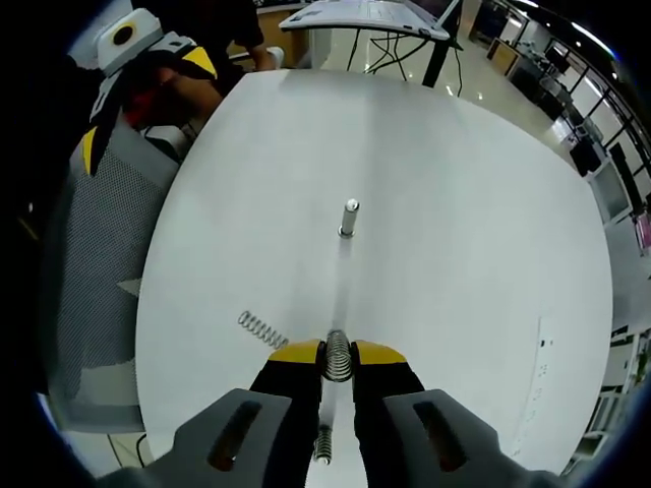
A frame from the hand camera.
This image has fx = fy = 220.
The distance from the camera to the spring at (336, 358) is 0.100 m.
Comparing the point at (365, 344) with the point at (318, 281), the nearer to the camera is the point at (365, 344).
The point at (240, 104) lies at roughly 0.292 m from the camera.
